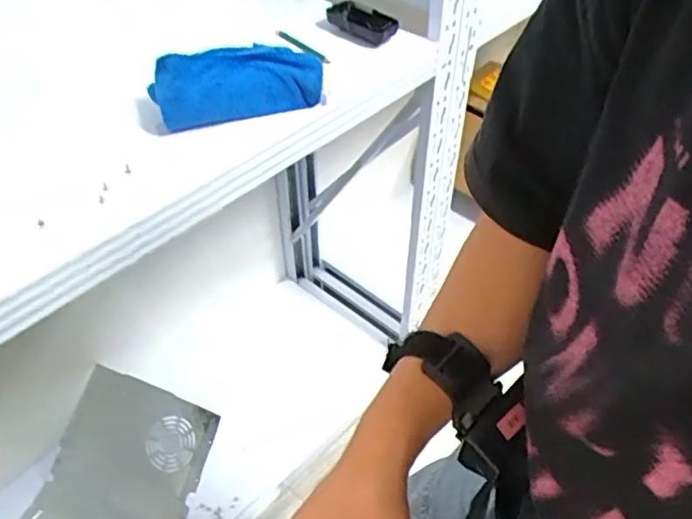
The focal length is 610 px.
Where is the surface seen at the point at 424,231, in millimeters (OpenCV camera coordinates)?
(144, -52, 1120)

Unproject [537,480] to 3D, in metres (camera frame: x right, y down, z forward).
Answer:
(0.104, 0.120, 0.330)

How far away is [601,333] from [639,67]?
120 millimetres

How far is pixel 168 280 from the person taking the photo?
1.295m

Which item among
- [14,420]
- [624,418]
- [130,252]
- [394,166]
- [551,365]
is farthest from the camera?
[394,166]

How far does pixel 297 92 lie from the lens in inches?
27.68

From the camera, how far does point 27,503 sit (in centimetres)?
114.4

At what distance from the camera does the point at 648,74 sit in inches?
9.95

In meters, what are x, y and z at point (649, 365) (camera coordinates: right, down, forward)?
(0.126, 0.044, 0.252)

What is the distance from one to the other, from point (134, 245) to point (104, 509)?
2.287 feet

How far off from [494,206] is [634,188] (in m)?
0.121

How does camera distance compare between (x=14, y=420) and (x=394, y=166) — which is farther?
(x=394, y=166)

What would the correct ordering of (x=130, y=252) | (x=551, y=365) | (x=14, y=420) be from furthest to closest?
(x=14, y=420) > (x=130, y=252) > (x=551, y=365)

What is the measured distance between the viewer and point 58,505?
113.3 cm

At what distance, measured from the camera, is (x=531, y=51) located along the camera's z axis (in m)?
0.349

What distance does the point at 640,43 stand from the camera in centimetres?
25.4

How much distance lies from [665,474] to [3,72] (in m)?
0.793

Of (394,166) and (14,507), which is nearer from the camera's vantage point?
(14,507)

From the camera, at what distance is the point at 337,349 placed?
64.61 inches

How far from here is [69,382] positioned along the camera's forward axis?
114.0cm

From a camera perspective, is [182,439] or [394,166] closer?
[182,439]

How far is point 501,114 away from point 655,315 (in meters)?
0.183

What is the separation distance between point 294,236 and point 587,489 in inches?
46.95
